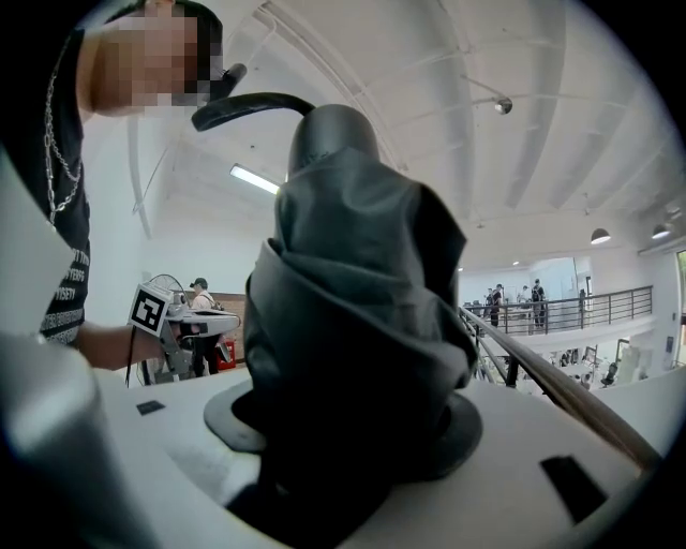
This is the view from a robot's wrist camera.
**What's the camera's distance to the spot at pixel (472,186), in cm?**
About 236.0cm

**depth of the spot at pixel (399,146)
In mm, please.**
About 1858mm

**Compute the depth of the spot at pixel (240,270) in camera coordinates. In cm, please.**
About 265.4cm

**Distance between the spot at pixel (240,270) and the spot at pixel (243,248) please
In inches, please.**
About 16.7in

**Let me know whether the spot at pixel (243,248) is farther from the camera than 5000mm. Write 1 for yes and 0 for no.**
0

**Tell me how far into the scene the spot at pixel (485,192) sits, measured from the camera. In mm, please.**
About 2523mm

